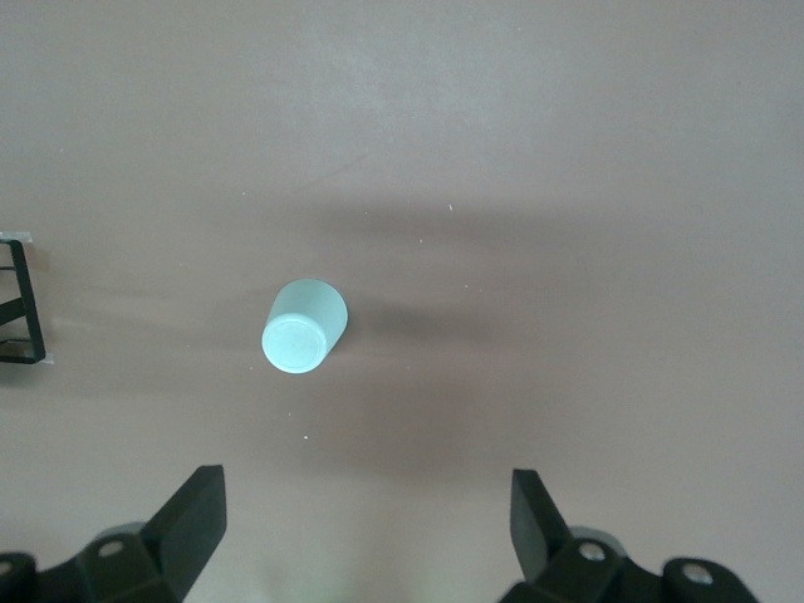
What does the light blue cup near [308, 317] measure across, in cm? Answer in JSON. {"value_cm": 6.4}
